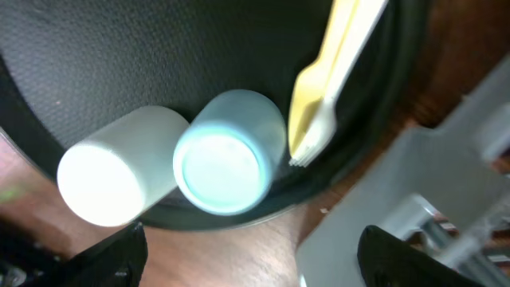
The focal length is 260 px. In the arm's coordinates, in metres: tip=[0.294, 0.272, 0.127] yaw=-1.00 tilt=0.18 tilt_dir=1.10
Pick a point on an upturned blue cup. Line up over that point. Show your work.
Upturned blue cup: pixel (229, 151)
Going straight down, the gripper lands at: (261, 182)
Error right in the image ~ -0.017 m
Error up in the image ~ 0.017 m
Image right, in the arm's axes = (cos(yaw), sin(yaw)) = (cos(-1.00), sin(-1.00)) = (0.540, -0.841)
Image up, in the arm's axes = (-sin(yaw), cos(yaw)) = (0.841, 0.540)
Move = error right * image right + error up * image up = -0.017 * (0.540, -0.841) + 0.017 * (0.841, 0.540) = (0.005, 0.023) m
Target = tip + move = (0.294, 0.272) + (0.005, 0.023) = (0.299, 0.295) m
Length of the move = sqrt(0.005**2 + 0.023**2) = 0.024 m
Lined up to begin with (within 0.02 m)? 0.024 >= 0.02, so no
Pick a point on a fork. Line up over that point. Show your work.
Fork: pixel (319, 104)
Going straight down, the gripper lands at: (261, 182)
Error right in the image ~ 0.040 m
Error up in the image ~ 0.034 m
Image right, in the arm's axes = (cos(yaw), sin(yaw)) = (cos(-1.00), sin(-1.00)) = (0.540, -0.841)
Image up, in the arm's axes = (-sin(yaw), cos(yaw)) = (0.841, 0.540)
Move = error right * image right + error up * image up = 0.040 * (0.540, -0.841) + 0.034 * (0.841, 0.540) = (0.050, -0.015) m
Target = tip + move = (0.294, 0.272) + (0.050, -0.015) = (0.344, 0.257) m
Length of the move = sqrt(0.050**2 + (-0.015)**2) = 0.052 m
Lined up to begin with (within 0.02 m)? 0.052 >= 0.02, so no
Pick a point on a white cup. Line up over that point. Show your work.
White cup: pixel (119, 172)
Going straight down, the gripper lands at: (261, 182)
Error right in the image ~ -0.083 m
Error up in the image ~ 0.002 m
Image right, in the arm's axes = (cos(yaw), sin(yaw)) = (cos(-1.00), sin(-1.00)) = (0.540, -0.841)
Image up, in the arm's axes = (-sin(yaw), cos(yaw)) = (0.841, 0.540)
Move = error right * image right + error up * image up = -0.083 * (0.540, -0.841) + 0.002 * (0.841, 0.540) = (-0.043, 0.071) m
Target = tip + move = (0.294, 0.272) + (-0.043, 0.071) = (0.251, 0.343) m
Length of the move = sqrt((-0.043)**2 + 0.071**2) = 0.083 m
Lined up to begin with (within 0.02 m)? 0.083 >= 0.02, so no
